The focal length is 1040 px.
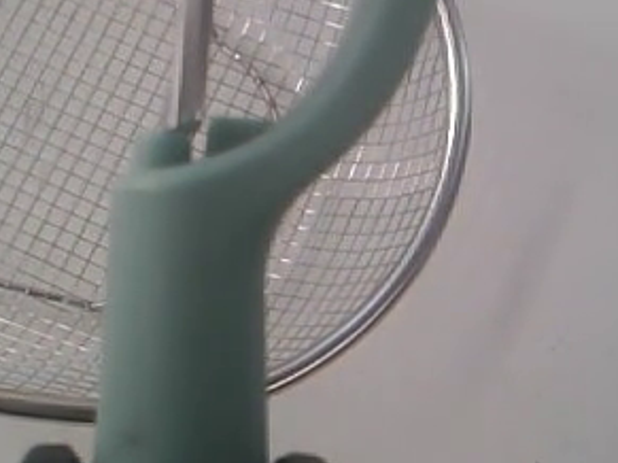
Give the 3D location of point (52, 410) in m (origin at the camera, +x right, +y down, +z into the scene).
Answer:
(-0.067, 0.047, 0.268)

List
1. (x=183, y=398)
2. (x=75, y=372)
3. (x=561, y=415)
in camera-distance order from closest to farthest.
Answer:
(x=183, y=398) < (x=75, y=372) < (x=561, y=415)

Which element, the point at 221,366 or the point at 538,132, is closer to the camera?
the point at 221,366

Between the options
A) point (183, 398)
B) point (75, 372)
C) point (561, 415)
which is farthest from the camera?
point (561, 415)

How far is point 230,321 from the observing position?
10.9 cm

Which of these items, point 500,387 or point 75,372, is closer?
point 75,372

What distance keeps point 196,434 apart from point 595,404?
0.874ft

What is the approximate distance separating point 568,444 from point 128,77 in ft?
0.620

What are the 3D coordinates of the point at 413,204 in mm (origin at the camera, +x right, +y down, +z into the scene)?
(29, -7, 304)

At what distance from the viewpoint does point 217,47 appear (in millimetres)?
366

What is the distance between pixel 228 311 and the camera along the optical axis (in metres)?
0.109

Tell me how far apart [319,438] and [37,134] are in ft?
0.458

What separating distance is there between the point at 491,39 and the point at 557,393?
0.413 feet

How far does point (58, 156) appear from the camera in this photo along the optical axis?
351 mm

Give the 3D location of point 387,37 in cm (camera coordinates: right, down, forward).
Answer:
(0.8, -2.1, 11.7)

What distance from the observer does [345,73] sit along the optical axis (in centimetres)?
11.6

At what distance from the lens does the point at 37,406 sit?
26.8 centimetres

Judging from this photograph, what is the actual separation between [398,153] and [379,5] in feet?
0.670

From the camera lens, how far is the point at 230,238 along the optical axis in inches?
4.31

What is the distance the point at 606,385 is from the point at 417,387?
0.197 ft

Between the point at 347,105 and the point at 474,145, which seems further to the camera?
the point at 474,145

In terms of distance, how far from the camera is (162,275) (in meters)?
0.108

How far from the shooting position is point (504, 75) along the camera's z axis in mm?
380
